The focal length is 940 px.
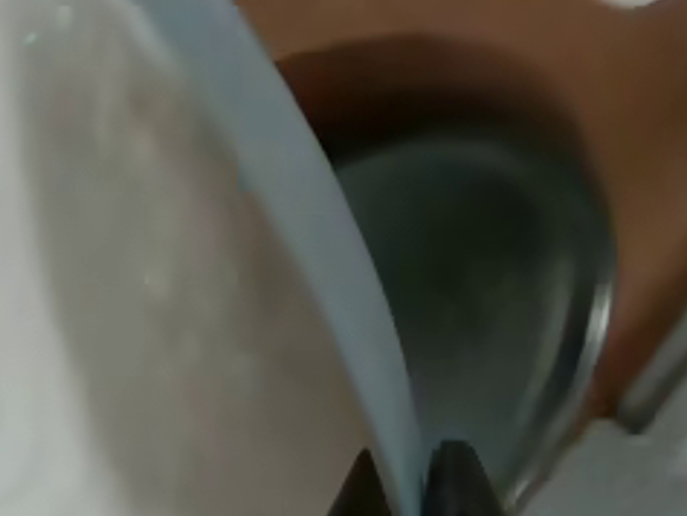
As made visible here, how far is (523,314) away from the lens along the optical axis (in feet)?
1.591

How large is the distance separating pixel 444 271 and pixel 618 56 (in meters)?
0.128

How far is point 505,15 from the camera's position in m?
0.356

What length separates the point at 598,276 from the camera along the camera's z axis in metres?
0.509

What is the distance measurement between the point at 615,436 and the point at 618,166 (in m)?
0.221

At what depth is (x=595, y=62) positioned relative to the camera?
16.16 inches

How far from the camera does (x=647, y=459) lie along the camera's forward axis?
0.602 m

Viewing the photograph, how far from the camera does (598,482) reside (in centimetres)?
61.3

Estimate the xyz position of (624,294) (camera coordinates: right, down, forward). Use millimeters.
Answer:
(167, 21, 551)

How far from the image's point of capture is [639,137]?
46.9cm

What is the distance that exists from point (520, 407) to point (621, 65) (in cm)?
21.0

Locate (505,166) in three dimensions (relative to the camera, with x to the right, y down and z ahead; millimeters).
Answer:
(71, -40, 403)

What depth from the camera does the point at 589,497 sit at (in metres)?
0.612

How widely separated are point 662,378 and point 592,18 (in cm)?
31.3

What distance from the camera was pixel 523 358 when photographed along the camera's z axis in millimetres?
510

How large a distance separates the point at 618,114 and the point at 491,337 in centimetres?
12.8

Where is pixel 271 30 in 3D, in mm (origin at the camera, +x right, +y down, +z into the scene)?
(-22, -71, 292)
